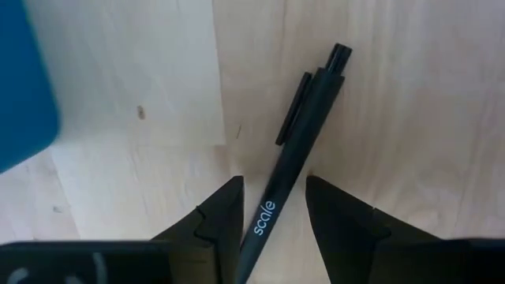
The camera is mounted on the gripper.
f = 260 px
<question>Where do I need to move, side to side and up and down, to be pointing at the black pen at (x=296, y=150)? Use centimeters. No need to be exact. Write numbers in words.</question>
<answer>right by one centimetre, up by two centimetres</answer>
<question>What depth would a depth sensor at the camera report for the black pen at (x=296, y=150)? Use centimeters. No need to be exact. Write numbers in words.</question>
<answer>ten centimetres</answer>
